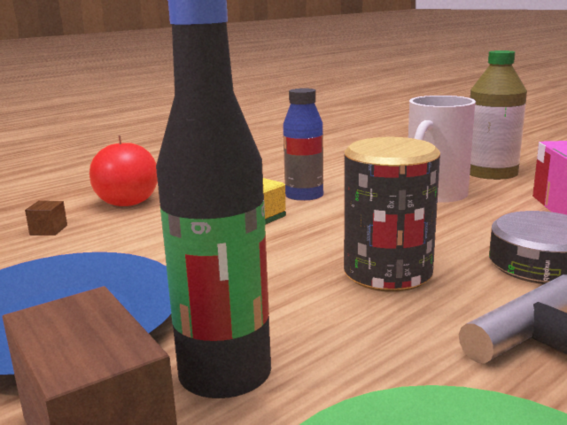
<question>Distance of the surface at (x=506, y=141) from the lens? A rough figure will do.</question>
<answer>About 737 mm.</answer>
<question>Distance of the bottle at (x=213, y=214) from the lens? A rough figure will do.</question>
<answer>About 327 mm.</answer>
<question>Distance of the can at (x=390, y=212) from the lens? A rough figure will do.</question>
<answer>About 461 mm.</answer>
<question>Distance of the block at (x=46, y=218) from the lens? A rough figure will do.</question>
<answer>About 617 mm.</answer>
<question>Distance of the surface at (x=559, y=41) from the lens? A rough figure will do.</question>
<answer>About 2373 mm.</answer>
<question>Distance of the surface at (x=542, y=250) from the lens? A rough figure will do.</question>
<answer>About 480 mm.</answer>
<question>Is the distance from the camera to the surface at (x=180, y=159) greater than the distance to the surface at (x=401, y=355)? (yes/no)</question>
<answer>No.</answer>
